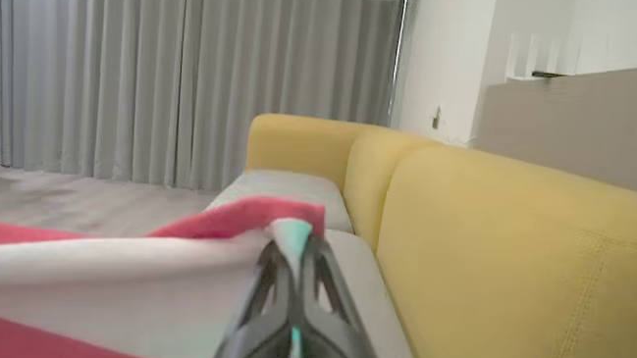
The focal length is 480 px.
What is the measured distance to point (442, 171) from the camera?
43.96 inches

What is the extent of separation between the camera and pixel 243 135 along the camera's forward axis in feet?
11.92

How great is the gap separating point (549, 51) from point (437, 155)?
2.300ft

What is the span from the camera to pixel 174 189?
11.460 ft

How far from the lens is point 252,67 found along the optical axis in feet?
11.73

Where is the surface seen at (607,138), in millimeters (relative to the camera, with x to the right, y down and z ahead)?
(574, -79, 995)

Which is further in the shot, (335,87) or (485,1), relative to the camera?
(335,87)

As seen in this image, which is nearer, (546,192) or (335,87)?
(546,192)

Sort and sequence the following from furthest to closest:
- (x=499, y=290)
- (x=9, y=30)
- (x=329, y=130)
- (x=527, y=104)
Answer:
1. (x=9, y=30)
2. (x=329, y=130)
3. (x=527, y=104)
4. (x=499, y=290)

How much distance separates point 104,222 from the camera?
99.20 inches

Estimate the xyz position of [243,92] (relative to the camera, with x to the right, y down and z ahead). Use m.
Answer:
(-0.552, -0.632, 3.596)

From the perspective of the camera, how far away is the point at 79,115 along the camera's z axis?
3.58 m

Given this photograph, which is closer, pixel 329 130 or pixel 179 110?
pixel 329 130

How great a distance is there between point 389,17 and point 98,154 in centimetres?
237.0

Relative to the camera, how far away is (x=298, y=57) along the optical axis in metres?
3.58

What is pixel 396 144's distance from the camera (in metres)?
1.73

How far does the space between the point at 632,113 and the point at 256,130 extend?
215.3cm

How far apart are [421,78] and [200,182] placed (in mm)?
1846

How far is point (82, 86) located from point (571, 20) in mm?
3191

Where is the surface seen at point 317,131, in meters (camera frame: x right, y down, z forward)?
(-0.008, -0.265, 2.790)

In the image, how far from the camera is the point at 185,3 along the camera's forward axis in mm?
3509

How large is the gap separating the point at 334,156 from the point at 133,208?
1.24 m

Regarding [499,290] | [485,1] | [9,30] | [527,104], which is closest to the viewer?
[499,290]
